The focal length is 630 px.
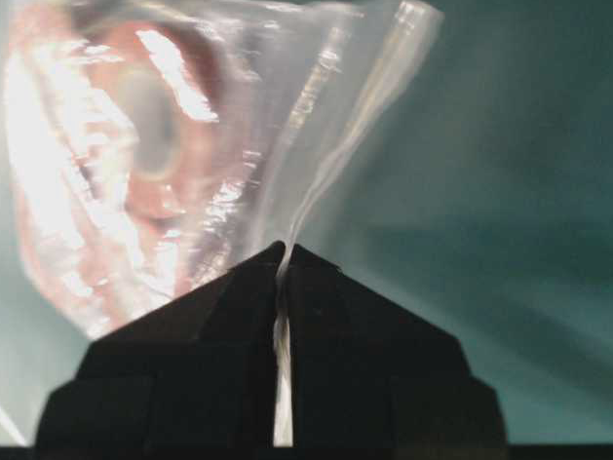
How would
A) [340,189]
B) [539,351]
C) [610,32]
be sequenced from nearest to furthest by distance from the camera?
1. [610,32]
2. [539,351]
3. [340,189]

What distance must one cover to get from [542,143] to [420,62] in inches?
1.64

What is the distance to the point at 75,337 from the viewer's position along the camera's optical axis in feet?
0.94

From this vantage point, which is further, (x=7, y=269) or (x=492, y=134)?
(x=7, y=269)

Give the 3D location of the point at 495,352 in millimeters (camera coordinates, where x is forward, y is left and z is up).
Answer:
(156, -46, -30)

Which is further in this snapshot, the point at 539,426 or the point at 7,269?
the point at 7,269

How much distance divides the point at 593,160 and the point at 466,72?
3.4 centimetres

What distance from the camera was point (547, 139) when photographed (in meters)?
0.14

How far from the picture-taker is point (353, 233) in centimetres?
17.5

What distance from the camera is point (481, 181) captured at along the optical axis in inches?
5.83

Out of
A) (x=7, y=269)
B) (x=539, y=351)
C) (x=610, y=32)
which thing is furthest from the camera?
(x=7, y=269)

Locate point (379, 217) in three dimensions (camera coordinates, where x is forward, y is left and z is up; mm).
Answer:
(168, -19, 3)

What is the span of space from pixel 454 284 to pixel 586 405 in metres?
0.04

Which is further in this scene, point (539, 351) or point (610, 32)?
point (539, 351)

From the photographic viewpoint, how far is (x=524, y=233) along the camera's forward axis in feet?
0.47

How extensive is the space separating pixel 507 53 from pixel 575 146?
0.03m

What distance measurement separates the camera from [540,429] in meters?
0.15

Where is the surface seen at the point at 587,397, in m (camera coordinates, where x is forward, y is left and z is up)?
(0.143, -0.064, -0.038)

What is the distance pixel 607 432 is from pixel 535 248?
4.5cm

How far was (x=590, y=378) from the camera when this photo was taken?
142mm

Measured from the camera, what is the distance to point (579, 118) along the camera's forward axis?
0.13 metres

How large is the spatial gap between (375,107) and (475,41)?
0.130 ft

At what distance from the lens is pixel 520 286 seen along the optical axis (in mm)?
148
